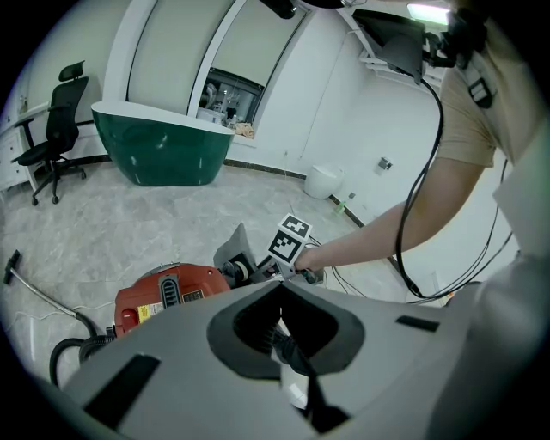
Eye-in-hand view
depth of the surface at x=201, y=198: 39.7 inches.
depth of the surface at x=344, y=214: 82.1 inches.
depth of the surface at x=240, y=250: 14.6 inches.
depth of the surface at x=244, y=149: 64.4 inches.
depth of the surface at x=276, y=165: 81.4 inches.
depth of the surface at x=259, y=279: 12.4 inches.
